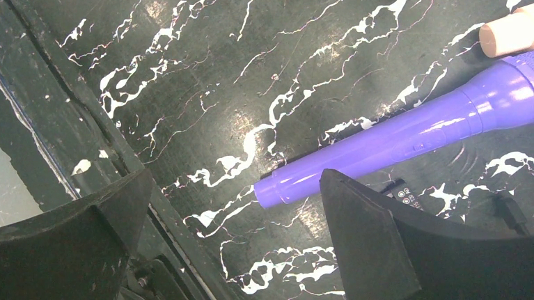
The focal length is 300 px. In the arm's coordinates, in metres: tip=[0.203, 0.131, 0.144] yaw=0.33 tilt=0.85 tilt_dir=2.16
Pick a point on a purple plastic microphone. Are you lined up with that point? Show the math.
Purple plastic microphone: pixel (489, 105)
Where the gripper would land if lowered vertically: (274, 147)
Gap right in the image ≈ 0.150 m
Gap up in the image ≈ 0.036 m
Image right, in the arm's axes = (cos(yaw), sin(yaw)) = (cos(0.33), sin(0.33)) = (0.946, 0.324)
Image up, in the arm's axes = (-sin(yaw), cos(yaw)) = (-0.324, 0.946)
Move = gap right × image right + gap up × image up = 0.150 × (0.946, 0.324) + 0.036 × (-0.324, 0.946) = (0.130, 0.083) m
Goal = tip + move = (0.203, 0.131) + (0.130, 0.083) = (0.333, 0.214) m
Length of the move = √(0.130² + 0.083²) = 0.154 m
Lined up (within 0.02 m)? 0.154 ≥ 0.02, so no
